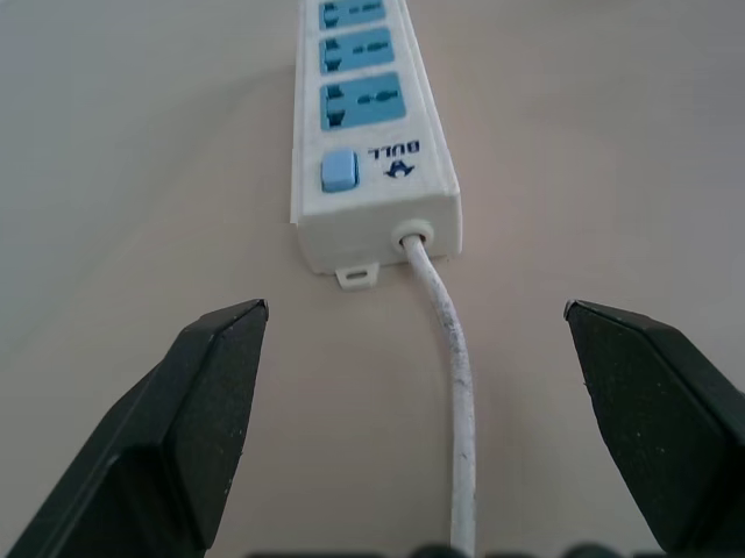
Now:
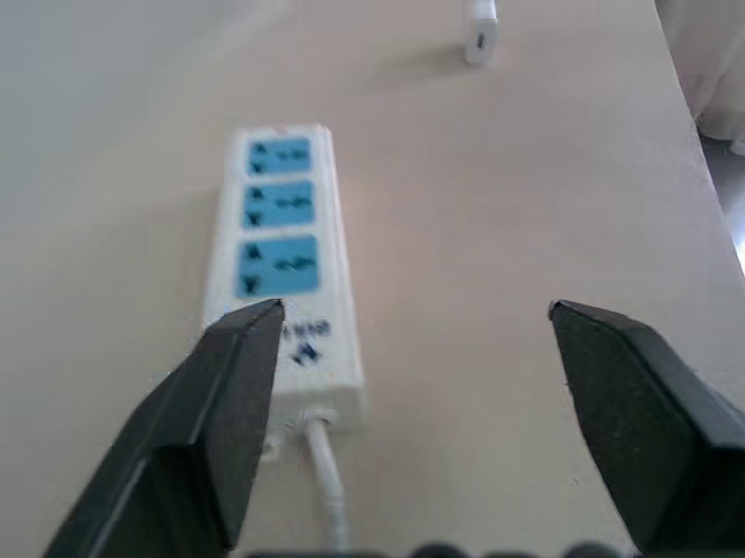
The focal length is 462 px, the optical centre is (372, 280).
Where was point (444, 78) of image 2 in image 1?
out of view
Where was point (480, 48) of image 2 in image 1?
out of view
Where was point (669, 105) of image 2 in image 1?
out of view
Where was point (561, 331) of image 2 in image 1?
on the gripper
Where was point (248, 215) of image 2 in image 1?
moved
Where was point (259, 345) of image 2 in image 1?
on the gripper
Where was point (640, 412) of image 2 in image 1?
on the gripper
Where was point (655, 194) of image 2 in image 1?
out of view
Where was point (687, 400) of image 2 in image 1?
on the gripper
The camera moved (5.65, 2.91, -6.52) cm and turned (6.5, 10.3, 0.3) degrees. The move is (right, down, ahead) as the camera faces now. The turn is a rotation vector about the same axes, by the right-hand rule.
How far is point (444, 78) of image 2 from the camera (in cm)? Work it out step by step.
Same point in image 1: out of view, so can't triangulate
Estimated depth ~ 37.1 cm
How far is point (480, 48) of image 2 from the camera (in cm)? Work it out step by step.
Same point in image 1: out of view, so can't triangulate
Estimated depth ~ 37.7 cm
